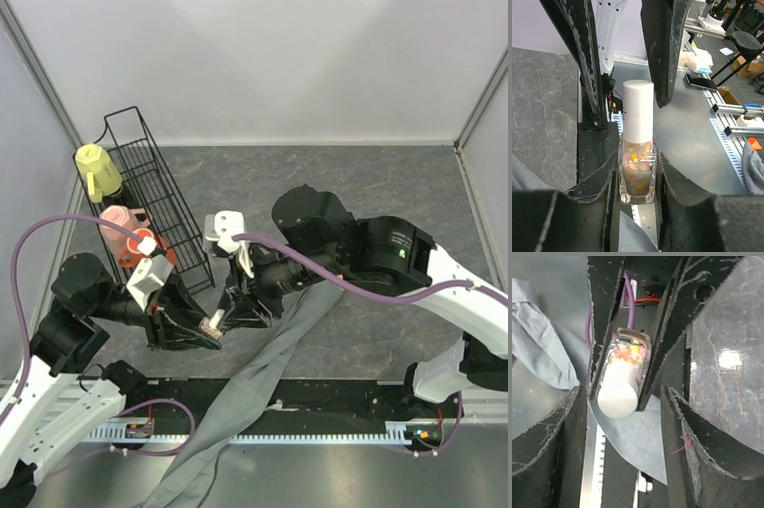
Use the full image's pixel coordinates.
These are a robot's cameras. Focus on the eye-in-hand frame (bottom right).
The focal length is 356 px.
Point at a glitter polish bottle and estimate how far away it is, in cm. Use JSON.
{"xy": [630, 351], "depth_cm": 16.6}
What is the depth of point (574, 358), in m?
0.531
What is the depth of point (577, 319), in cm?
58.7
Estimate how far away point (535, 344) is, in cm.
55.8
